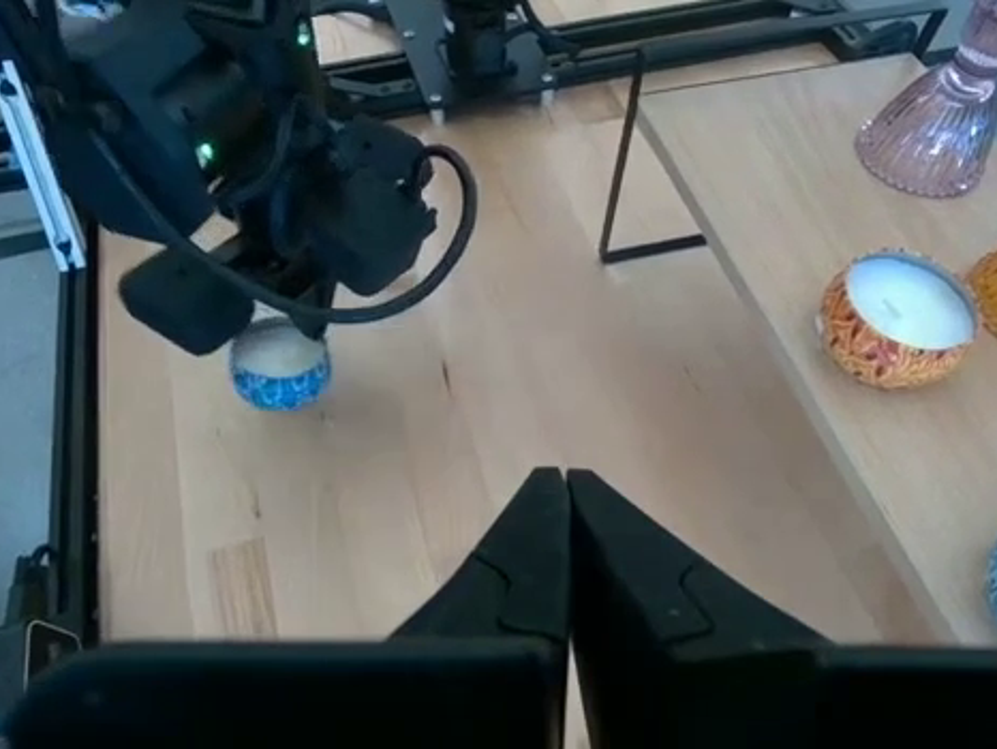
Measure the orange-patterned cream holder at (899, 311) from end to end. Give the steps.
True size ≈ 6.0 cm
Edges: (832, 280), (959, 360)
Apparent size = √((959 − 832)² + (360 − 280)²) = 150 px
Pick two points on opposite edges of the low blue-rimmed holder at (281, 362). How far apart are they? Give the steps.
True size ≈ 6.0 cm
Edges: (229, 363), (330, 363)
Apparent size = 330 − 229 = 101 px
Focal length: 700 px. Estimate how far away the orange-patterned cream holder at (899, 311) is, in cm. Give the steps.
Depth = focal length × true size / apparent size = 700 × 6.0 / 150 = 28.0 cm
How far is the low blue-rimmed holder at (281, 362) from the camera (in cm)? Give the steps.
Depth = focal length × true size / apparent size = 700 × 6.0 / 101 = 41.6 cm
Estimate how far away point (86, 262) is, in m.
0.539
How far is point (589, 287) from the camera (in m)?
0.533
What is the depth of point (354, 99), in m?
0.613
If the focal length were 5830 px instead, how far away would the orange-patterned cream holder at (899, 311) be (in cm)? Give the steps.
Depth = focal length × true size / apparent size = 5830 × 6.0 / 150 = 233.2 cm
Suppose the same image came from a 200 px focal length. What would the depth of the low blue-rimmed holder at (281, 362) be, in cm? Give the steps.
Depth = focal length × true size / apparent size = 200 × 6.0 / 101 = 11.9 cm
